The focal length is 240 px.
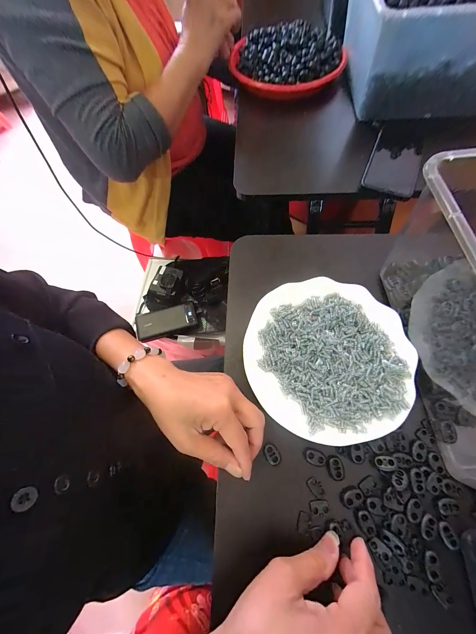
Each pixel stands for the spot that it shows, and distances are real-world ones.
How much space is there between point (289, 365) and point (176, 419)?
0.134 metres

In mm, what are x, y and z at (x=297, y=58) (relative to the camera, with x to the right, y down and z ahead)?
(119, -514, 486)

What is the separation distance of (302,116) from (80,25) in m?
0.421

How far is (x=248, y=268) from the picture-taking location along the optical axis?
1.444ft

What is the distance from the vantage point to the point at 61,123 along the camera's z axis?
1.416 ft

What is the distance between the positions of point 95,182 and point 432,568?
83.1 centimetres

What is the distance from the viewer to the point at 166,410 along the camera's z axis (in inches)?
9.15

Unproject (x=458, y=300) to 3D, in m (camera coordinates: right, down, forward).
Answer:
(0.265, -0.019, 0.294)

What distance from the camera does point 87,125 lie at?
16.36 inches

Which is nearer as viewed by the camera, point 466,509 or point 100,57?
point 466,509

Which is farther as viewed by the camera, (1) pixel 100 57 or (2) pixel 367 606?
(1) pixel 100 57

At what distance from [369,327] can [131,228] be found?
673 mm

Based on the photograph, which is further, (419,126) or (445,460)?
(419,126)

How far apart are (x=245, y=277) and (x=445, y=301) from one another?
0.291 m

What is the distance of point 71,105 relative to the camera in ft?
1.328

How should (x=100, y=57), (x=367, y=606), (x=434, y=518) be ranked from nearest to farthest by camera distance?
(x=367, y=606)
(x=434, y=518)
(x=100, y=57)

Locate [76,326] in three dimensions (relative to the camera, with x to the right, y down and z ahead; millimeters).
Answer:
(-194, 11, 293)

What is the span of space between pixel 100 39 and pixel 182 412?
557mm

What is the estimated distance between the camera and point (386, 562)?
0.219 metres

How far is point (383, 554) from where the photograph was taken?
8.66 inches

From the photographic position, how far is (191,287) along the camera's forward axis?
2.167 ft

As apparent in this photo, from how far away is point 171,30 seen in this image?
1.761 ft

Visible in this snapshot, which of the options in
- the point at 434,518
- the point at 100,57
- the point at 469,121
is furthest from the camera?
the point at 469,121
